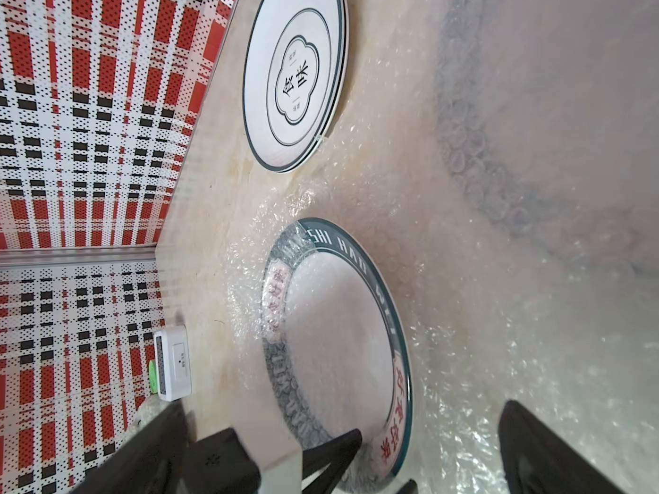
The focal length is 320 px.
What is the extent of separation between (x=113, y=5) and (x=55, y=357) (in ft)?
2.373

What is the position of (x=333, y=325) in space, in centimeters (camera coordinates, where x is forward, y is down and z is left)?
(28.3, 6.5, -0.4)

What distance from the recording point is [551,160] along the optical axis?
0.153 metres

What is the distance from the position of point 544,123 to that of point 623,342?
10.0cm

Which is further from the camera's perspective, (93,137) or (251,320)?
(93,137)

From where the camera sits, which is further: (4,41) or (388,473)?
(4,41)

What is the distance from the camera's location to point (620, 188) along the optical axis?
0.440ft

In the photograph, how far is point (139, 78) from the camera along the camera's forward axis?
1.800ft

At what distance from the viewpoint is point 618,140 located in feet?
0.439

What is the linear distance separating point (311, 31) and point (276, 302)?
0.252 m

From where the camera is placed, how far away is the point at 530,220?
16.0cm

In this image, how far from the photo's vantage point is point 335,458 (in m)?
0.232

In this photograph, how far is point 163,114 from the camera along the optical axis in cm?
62.2

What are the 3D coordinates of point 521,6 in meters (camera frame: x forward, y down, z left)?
(0.161, -0.115, -0.099)

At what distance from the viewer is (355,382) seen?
0.863 feet

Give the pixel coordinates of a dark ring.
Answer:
(468, 178)

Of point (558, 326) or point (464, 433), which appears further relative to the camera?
point (464, 433)

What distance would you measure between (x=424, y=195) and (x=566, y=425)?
137mm
